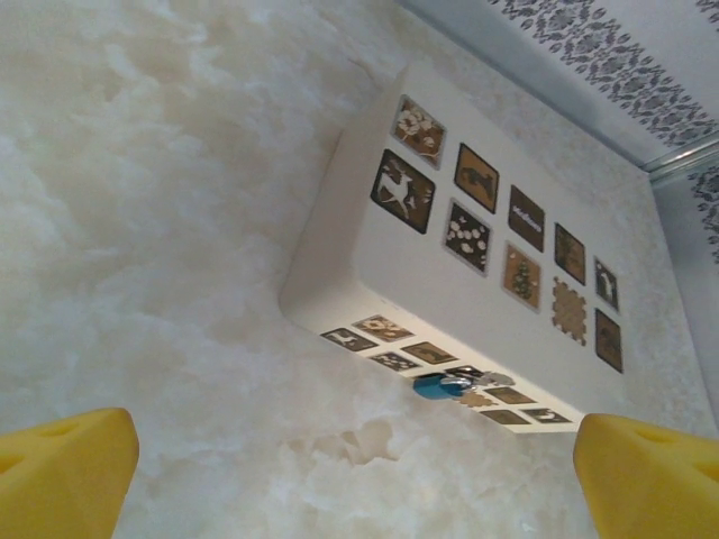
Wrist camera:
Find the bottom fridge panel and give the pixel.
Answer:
I'd need a view that shows the bottom fridge panel, and this one doesn't.
Tell me whether the padlock at pixel [442, 385] is left or right of the end effector.
Answer:
It's right for the padlock at pixel [442, 385].
Can the camera see the box right now? Return a boolean.
Answer:
true
